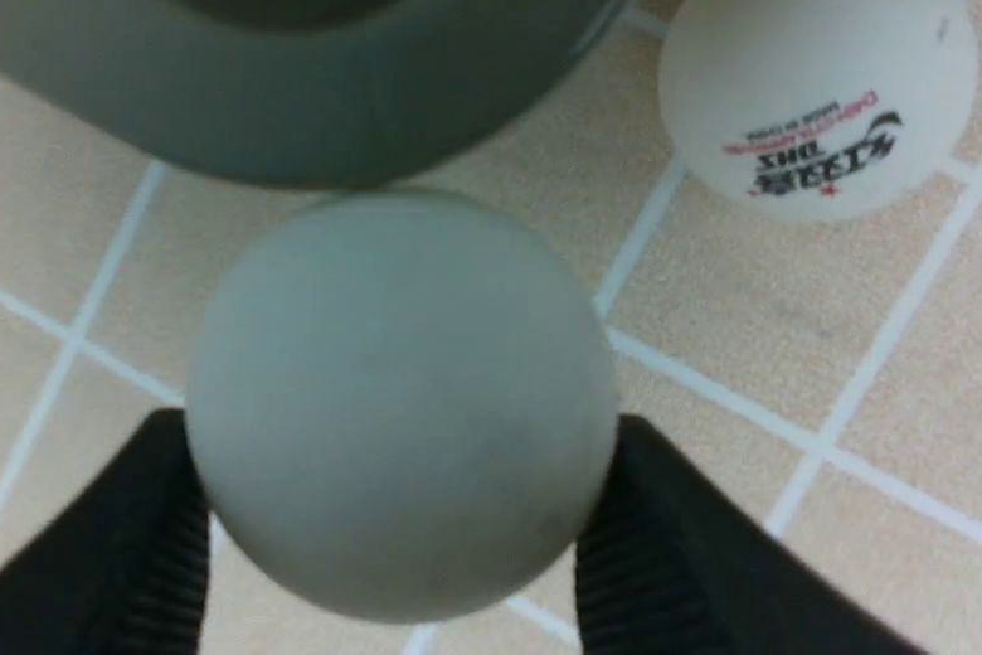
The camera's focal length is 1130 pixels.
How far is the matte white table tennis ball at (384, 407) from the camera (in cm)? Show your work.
Physical size ≈ 3.9 cm
Edge pixels: (186, 407), (616, 407)
Size in pixels = 616 − 186 = 430 px
Depth = focal length × physical size / size in pixels = 1130 × 3.9 / 430 = 10.2 cm
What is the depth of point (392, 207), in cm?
10.3
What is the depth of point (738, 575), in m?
0.084
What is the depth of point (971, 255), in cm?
17.2
